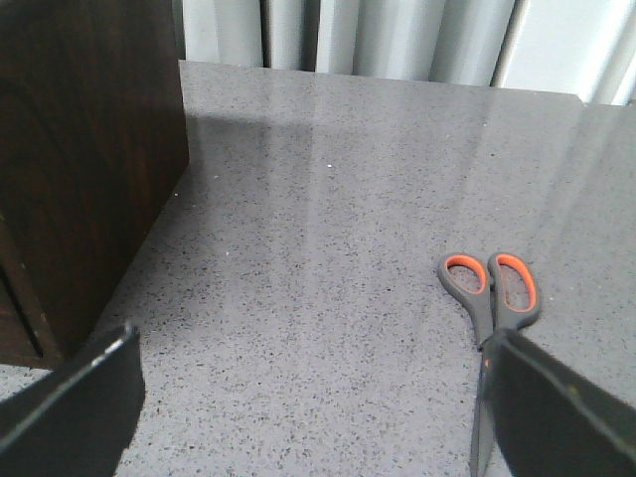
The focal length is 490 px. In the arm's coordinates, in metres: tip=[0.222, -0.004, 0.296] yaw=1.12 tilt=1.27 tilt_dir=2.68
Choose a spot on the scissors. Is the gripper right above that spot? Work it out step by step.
Scissors: pixel (487, 303)
Spot straight below the gripper: below the image
Gap right in the image ≈ 0.124 m
Gap up in the image ≈ 0.172 m
Image right, in the arm's axes = (cos(yaw), sin(yaw)) = (cos(1.12), sin(1.12)) = (0.436, 0.900)
Image up, in the arm's axes = (-sin(yaw), cos(yaw)) = (-0.900, 0.436)
Move = gap right · image right + gap up · image up = 0.124 · (0.436, 0.900) + 0.172 · (-0.900, 0.436) = (-0.101, 0.187) m
New position = tip + move = (0.222, -0.004) + (-0.101, 0.187) = (0.121, 0.183) m
Distance to move = √((-0.101)² + 0.187²) = 0.213 m
Lined up (within 0.02 m)? 0.213 ≥ 0.02, so no
